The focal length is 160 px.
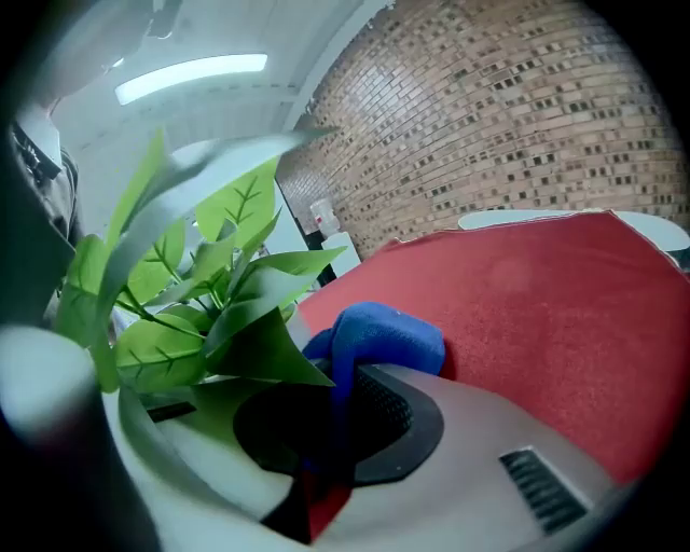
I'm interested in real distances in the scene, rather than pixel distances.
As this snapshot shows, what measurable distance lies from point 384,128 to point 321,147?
111.1 cm

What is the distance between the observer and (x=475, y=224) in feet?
2.681

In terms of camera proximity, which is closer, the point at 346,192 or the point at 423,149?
the point at 423,149

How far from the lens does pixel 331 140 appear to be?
184.1 cm

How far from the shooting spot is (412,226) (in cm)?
170.2

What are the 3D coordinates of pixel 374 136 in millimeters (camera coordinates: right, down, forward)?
(342, -1532, 1419)

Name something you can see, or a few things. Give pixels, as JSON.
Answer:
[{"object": "blue cloth", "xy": [377, 334]}]

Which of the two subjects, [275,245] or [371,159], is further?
[275,245]

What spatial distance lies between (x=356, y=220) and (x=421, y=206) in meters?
1.033

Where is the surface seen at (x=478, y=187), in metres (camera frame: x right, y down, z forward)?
(1.111, -0.749, 1.009)

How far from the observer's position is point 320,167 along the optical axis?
227.6cm

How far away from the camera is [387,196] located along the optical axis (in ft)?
5.708

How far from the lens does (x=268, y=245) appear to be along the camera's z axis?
9.143 ft

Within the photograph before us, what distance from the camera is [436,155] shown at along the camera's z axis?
3.690 ft

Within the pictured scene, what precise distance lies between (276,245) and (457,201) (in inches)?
97.24

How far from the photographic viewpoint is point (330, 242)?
2390 mm

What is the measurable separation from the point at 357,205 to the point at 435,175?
3.713ft

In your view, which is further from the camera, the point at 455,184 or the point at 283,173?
the point at 283,173
